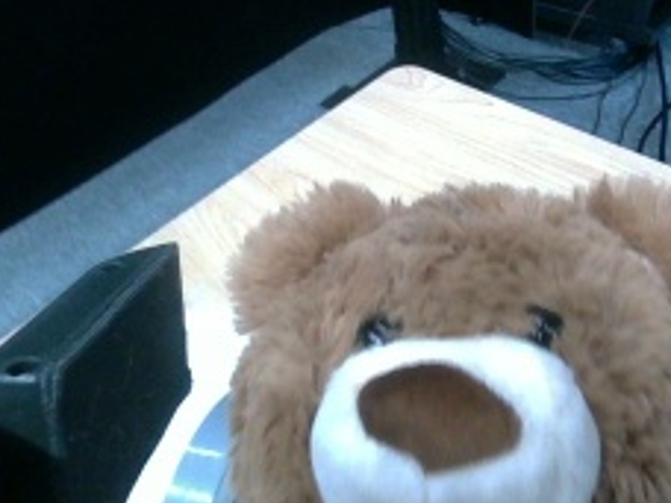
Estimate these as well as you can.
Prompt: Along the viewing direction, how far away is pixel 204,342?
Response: around 17.0 inches

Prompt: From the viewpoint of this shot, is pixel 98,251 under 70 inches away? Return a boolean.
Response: true

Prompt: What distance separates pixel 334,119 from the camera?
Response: around 22.7 inches

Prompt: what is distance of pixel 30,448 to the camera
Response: around 2.6 inches

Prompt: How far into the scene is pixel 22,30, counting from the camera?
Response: around 46.5 inches

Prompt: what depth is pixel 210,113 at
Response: around 62.2 inches

